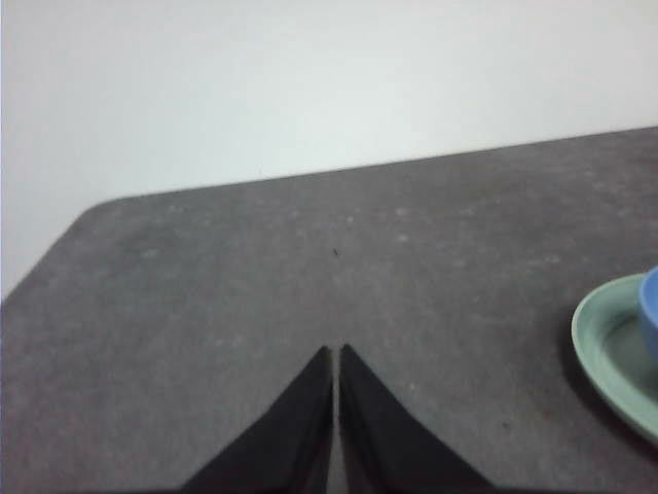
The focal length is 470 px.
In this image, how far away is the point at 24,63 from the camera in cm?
60.6

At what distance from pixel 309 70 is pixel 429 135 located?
0.208 metres

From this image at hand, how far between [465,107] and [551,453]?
22.27 inches

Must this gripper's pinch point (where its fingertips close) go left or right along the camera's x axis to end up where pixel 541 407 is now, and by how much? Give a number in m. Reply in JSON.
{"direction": "right", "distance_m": 0.127}

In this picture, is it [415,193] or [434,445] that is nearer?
[434,445]

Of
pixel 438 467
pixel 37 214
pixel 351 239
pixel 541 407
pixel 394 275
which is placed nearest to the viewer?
pixel 438 467

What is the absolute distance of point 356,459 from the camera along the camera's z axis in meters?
0.090

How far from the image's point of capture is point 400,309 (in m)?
0.399

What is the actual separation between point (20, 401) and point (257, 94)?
47.8 cm

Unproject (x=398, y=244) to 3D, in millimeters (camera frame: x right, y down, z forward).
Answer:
(66, -3, 501)

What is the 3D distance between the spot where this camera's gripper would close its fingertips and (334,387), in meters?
0.117

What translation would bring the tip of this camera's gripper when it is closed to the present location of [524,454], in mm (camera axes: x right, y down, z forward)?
(106, 88, 143)

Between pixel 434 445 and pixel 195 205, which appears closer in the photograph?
pixel 434 445

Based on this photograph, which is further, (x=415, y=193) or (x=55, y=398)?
(x=415, y=193)

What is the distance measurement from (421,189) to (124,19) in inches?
17.44

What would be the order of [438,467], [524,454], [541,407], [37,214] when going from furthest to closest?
[37,214] → [541,407] → [524,454] → [438,467]

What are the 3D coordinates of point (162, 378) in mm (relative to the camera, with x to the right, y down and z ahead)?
(-130, 97, 349)

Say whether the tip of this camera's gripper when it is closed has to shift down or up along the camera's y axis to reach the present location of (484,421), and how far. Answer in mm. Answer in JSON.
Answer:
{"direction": "down", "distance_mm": 77}

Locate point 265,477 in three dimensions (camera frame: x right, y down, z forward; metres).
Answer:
(-0.010, 0.034, 0.069)

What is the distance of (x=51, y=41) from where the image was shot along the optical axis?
1.972 feet

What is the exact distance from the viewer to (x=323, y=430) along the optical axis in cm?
9.7

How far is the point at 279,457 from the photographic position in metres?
0.073

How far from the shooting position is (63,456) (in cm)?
29.3

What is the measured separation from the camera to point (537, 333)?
35.6 centimetres

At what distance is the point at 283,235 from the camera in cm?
54.7

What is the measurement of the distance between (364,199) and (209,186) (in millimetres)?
253

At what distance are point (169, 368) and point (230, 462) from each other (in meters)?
0.313
